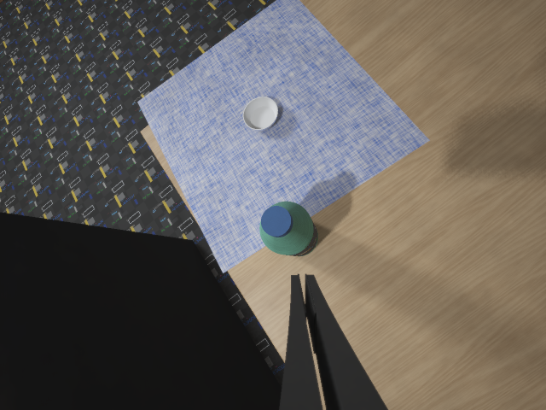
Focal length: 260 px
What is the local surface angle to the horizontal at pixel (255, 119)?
1°
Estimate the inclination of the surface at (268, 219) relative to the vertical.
90°
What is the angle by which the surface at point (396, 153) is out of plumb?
90°
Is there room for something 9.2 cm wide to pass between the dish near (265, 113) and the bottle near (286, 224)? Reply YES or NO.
YES
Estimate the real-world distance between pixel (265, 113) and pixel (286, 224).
29.3 cm
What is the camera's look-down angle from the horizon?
72°
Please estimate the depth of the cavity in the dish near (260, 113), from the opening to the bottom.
1.6 cm
